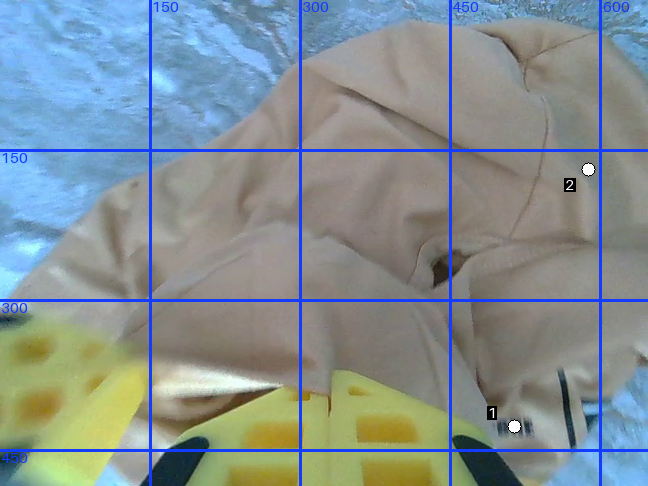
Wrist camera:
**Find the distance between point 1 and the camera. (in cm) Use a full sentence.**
In camera coordinates, point 1 has a depth of 20.5 centimetres.

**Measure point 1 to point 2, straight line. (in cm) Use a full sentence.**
The straight-line distance between point 1 and point 2 is 13.4 centimetres.

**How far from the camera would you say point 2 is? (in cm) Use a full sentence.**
The range from the camera to point 2 is 17.9 centimetres.

